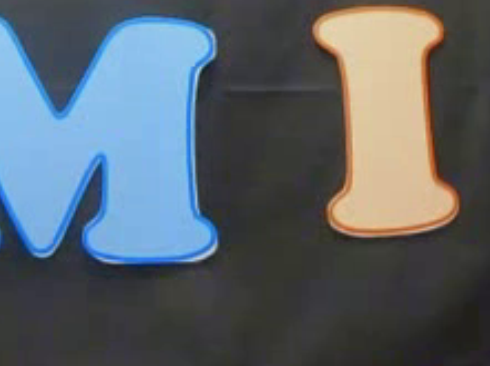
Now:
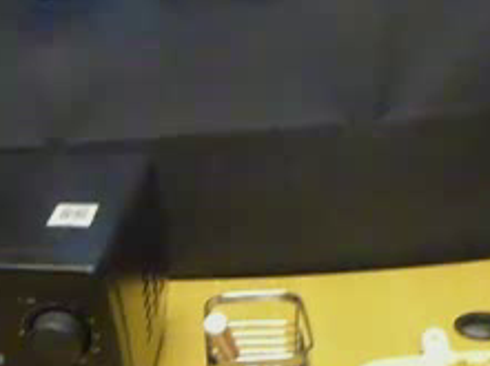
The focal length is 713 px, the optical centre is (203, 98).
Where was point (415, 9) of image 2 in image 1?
[275, 294]
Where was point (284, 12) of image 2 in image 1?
[149, 293]
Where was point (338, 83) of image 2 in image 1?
[195, 359]
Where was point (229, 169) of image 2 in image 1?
out of view
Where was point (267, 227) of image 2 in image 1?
out of view
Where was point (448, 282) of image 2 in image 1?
out of view
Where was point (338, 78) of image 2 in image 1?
[195, 355]
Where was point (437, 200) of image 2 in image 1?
out of view
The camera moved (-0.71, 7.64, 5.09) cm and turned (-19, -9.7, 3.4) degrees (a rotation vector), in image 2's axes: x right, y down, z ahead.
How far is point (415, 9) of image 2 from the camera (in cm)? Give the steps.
Match in image 1: (275, 294)
Lens distortion: too large to triangulate
Depth ≈ 66.2 cm
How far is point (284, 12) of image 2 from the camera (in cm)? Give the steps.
Match in image 1: (149, 293)
Lens distortion: too large to triangulate
Depth ≈ 66.8 cm
